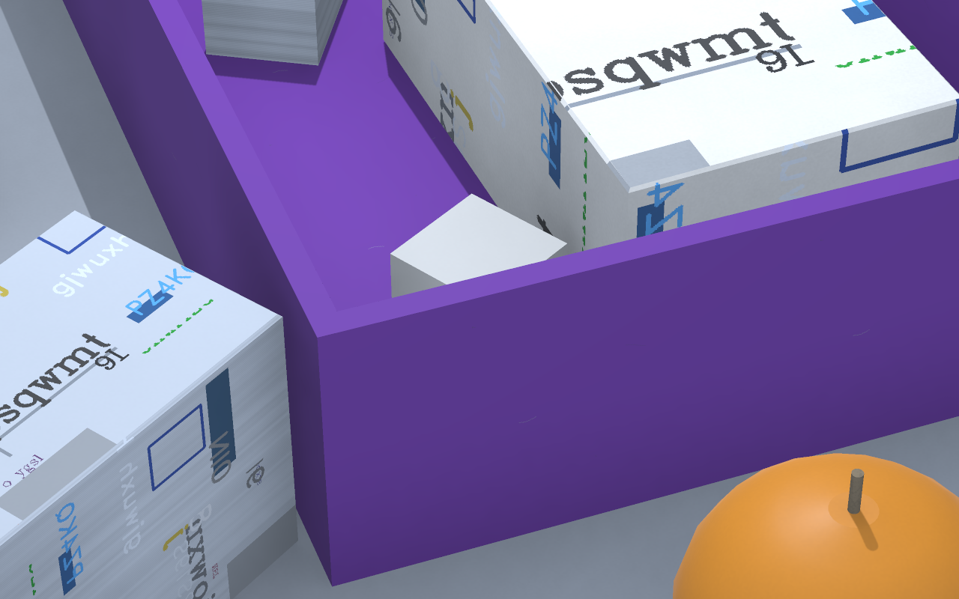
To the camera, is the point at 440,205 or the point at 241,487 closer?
the point at 241,487

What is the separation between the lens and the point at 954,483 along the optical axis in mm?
663

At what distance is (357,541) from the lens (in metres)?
0.633

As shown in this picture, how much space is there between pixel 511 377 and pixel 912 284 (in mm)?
98

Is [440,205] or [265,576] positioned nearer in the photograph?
[265,576]

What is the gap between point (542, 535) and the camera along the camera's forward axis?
65.1cm

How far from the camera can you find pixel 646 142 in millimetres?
658

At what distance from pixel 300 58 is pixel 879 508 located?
0.278 meters

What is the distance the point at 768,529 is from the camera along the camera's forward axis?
1.854 feet

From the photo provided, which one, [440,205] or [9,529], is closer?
[9,529]

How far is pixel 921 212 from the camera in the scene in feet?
2.074

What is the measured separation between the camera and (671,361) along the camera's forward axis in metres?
0.633

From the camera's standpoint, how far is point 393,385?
1.992 feet

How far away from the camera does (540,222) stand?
2.323ft

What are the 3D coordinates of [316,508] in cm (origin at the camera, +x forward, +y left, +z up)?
(63.5, 3.7, -4.7)

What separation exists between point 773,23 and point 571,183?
6.6 centimetres

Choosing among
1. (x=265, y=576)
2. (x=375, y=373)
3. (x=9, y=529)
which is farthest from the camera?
(x=265, y=576)

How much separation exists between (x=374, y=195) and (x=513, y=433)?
13.1cm

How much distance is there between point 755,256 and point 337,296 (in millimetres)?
132

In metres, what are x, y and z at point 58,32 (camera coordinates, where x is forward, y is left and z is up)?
(0.805, 0.120, 0.076)

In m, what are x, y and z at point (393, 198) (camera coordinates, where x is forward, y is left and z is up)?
(0.741, 0.022, 0.027)

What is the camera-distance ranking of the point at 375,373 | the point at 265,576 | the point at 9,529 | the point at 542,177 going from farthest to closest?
the point at 542,177, the point at 265,576, the point at 375,373, the point at 9,529
